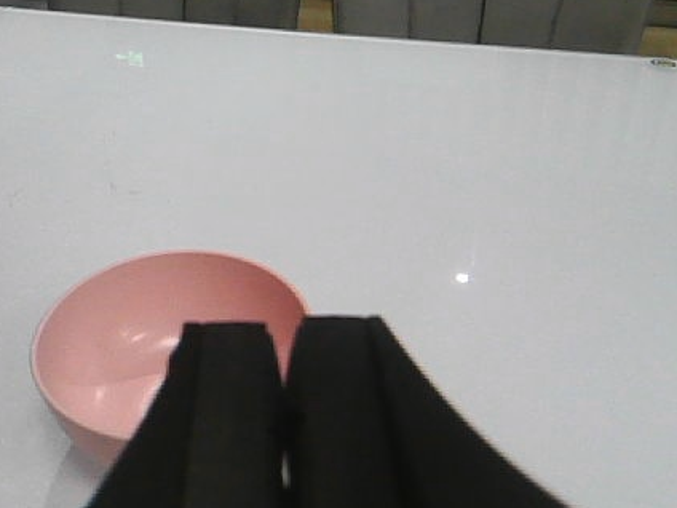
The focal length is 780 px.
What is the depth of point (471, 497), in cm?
7.3
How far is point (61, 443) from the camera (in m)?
0.39
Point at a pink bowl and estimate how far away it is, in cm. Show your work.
Pixel: (104, 345)
Endpoints: (46, 398), (277, 275)
Span in the image = √((277 - 46)² + (398 - 275)²) = 262 px
Real span ≈ 12.8 cm
Depth = focal length × real span / span in the image = 780 × 12.8 / 262 = 38.1 cm
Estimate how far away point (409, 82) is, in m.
0.79
